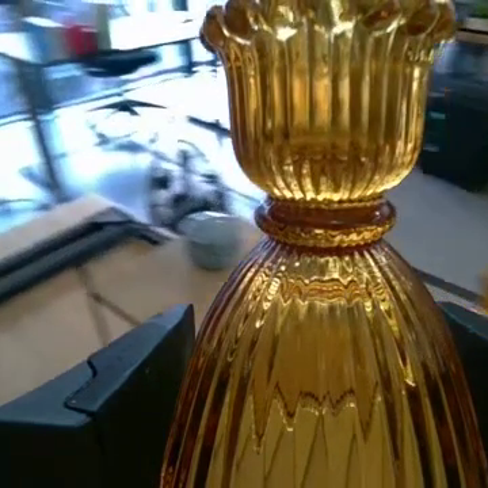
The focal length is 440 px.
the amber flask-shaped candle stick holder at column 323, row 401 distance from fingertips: 40 millimeters
